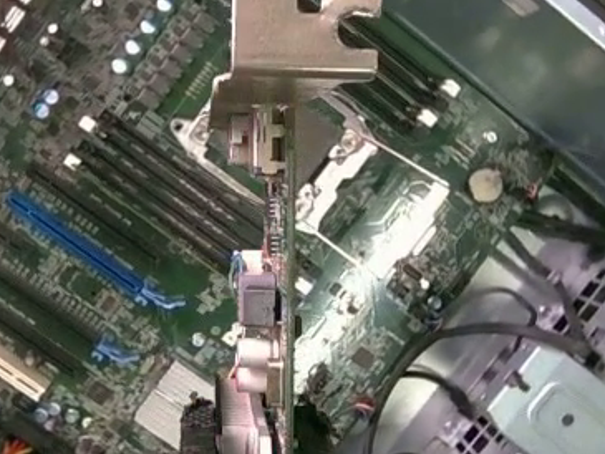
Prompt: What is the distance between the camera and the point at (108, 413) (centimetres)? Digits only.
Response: 37.6

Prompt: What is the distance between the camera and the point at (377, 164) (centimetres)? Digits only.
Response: 37.7

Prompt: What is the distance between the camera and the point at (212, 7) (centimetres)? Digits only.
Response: 35.7

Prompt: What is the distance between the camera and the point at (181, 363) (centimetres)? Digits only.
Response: 37.2

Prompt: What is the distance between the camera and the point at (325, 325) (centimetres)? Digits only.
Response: 38.9

